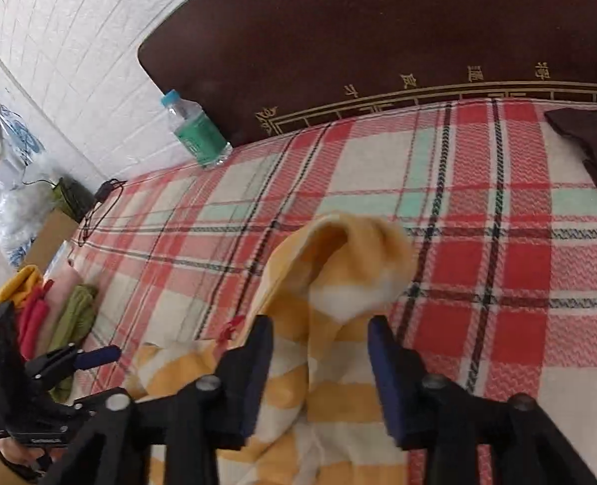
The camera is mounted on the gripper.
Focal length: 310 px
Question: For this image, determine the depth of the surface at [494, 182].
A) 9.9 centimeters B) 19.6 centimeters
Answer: B)

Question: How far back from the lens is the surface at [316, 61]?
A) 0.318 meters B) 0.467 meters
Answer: A)

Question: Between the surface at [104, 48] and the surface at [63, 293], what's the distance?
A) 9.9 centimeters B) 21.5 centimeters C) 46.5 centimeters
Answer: C)

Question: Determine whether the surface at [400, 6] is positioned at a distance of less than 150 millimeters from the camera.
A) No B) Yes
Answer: A)

